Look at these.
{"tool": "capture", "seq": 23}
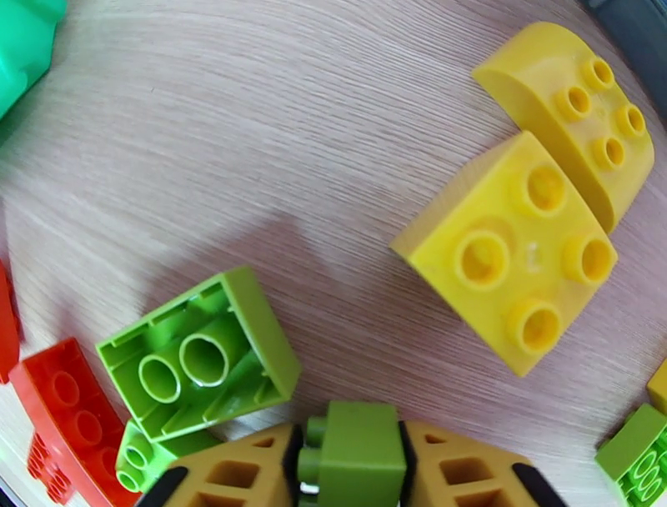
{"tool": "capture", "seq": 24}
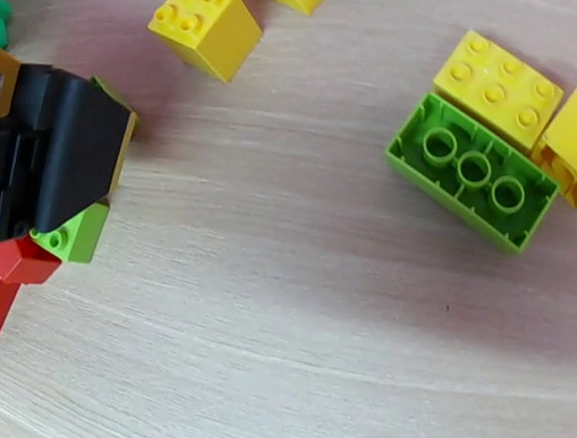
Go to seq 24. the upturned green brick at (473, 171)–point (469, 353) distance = 3 inches.
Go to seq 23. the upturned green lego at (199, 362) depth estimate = 3 inches.
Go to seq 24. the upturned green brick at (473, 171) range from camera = 7 inches.
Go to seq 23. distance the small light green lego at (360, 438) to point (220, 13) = 5 inches.
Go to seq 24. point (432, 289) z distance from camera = 7 inches.
